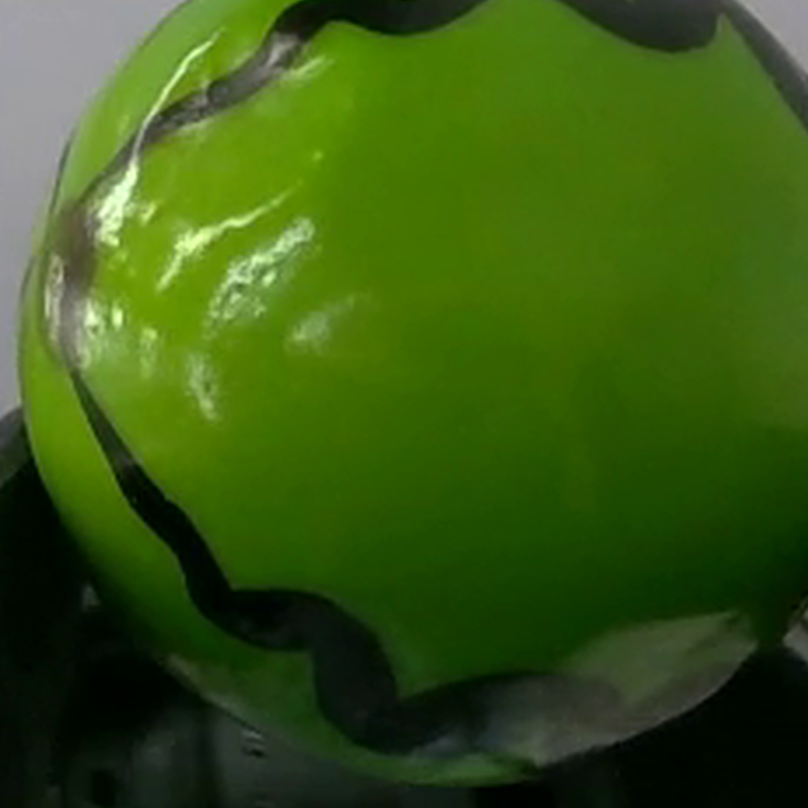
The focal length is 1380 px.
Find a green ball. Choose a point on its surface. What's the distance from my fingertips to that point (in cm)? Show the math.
Where the fingertips would meet: pixel (472, 425), depth ≈ 14.9 cm
Green ball: pixel (456, 341), depth ≈ 9.9 cm
Forward = object depth - fingertip depth = 9.9 - 14.9 = -5.0 cm
Right of the fingertips ≈ 0.0 cm
Down from the fingertips ≈ -1.3 cm
Straight-line distance = √(forward² + right² + down²) = √((-5.0)² + 0.0² + (-1.3)²) = 5.2 cm
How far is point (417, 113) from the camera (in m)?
0.101
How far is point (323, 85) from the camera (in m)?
0.102
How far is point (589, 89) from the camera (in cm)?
10.4
